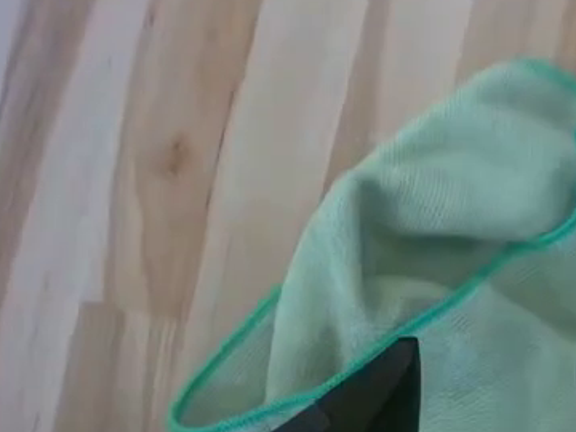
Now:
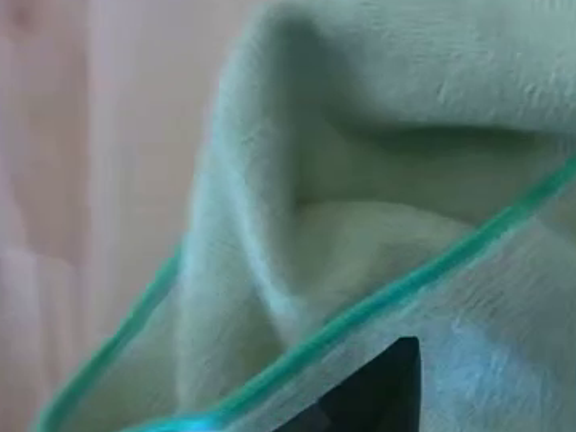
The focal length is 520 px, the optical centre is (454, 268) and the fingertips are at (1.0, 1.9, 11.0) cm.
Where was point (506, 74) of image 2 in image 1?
[468, 210]
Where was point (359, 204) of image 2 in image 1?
[392, 276]
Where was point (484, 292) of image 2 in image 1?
[462, 323]
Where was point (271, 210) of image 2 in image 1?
[353, 276]
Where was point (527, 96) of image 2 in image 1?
[479, 221]
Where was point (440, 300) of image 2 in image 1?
[441, 327]
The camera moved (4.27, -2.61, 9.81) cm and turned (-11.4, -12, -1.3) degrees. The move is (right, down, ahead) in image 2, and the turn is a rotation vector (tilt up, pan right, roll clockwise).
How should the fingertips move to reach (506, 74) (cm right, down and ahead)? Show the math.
Match in image 1: (468, 210)
Lens distortion: small
Without the rotation = (468, 210) rotated by (11.4, 12, 1.3) degrees = (585, 99)
Shift in x = 585 - 506 = 79 px
Pixels from centre = 585 - 454 = 131 px
Depth = (focal length * move right - pixels from centre * move ahead) / shift = (520 * 4.27 - 131 * 9.81) / 79 = (2220.4 - 1285.11) / 79 = 935.29 / 79 = 11.8 cm
Right of the camera = (x - centre x) * depth / focal length = (506 - 454) * 11.8 / 520 = 1.2 cm
Down from the camera = (y - centre y) * depth / focal length = (74 - 268) * 11.8 / 520 = -4.4 cm
Offset = (right, down, depth) - fingertips = (1.2, -4.4, 11.8) - (1.0, 1.9, 11.0) = (0.2, -6.3, 0.8) cm
Is that point where the fingertips would close? no
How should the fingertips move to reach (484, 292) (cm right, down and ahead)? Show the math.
Match in image 1: (462, 323)
Lens distortion: small
Without the rotation = (462, 323) rotated by (11.4, 12, 1.3) degrees = (573, 220)
Shift in x = 573 - 484 = 89 px
Pixels from centre = 573 - 454 = 119 px
Depth = (focal length * move right - pixels from centre * move ahead) / shift = (520 * 4.27 - 119 * 9.81) / 89 = (2220.4 - 1167.39) / 89 = 1053.01 / 89 = 11.8 cm
Right of the camera = (x - centre x) * depth / focal length = (484 - 454) * 11.8 / 520 = 0.7 cm
Down from the camera = (y - centre y) * depth / focal length = (292 - 268) * 11.8 / 520 = 0.5 cm
Offset = (right, down, depth) - fingertips = (0.7, 0.5, 11.8) - (1.0, 1.9, 11.0) = (-0.3, -1.4, 0.8) cm
Is that point where the fingertips would close? maybe
